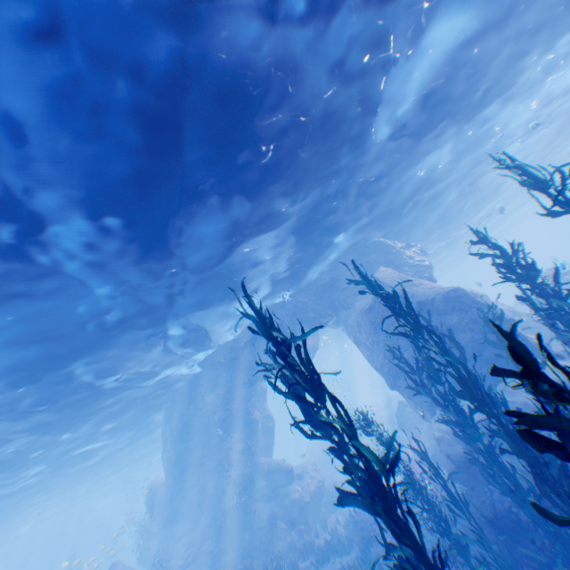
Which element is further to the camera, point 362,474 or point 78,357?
point 78,357

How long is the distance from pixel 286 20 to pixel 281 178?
4098 mm

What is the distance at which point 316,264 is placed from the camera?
16.8 meters

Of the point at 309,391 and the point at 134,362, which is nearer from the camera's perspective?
the point at 309,391

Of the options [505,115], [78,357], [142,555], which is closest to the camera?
[78,357]

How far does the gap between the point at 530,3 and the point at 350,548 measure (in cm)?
2318

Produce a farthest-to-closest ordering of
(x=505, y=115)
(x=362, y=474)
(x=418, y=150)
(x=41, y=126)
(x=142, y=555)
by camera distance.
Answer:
(x=142, y=555) > (x=505, y=115) > (x=418, y=150) > (x=41, y=126) > (x=362, y=474)

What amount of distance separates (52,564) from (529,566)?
5557 centimetres

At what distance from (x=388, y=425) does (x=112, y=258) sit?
29515 mm

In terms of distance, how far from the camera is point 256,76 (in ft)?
21.1

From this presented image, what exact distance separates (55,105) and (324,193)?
8.60m

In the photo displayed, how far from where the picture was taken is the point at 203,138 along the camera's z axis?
6.95 m

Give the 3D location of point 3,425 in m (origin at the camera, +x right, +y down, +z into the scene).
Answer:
(-12.66, 6.30, 12.80)

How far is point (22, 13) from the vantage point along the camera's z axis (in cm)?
405

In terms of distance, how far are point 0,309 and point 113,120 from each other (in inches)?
248

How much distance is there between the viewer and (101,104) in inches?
211

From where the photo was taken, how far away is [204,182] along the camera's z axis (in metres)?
7.99

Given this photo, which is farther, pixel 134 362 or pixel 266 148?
pixel 134 362

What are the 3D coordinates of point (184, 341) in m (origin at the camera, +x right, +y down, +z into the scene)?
(-5.56, 3.14, 15.81)

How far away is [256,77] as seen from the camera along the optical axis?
6457 millimetres

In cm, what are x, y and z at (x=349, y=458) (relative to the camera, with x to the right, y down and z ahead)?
(128, 342, 563)

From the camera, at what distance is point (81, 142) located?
5.68 m

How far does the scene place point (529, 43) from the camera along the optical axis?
1064 centimetres
